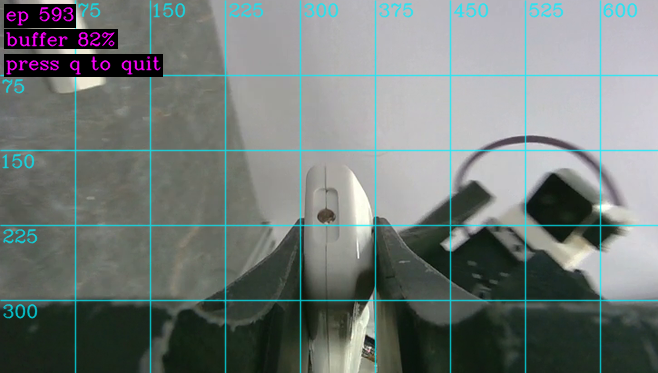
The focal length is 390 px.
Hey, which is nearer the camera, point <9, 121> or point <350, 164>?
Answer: point <9, 121>
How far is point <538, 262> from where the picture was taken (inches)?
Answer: 10.4
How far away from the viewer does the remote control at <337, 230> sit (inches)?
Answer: 4.4
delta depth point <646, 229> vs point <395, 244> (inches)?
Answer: 25.3
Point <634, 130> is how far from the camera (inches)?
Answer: 27.2
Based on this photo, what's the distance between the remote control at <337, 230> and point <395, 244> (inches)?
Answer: 0.7
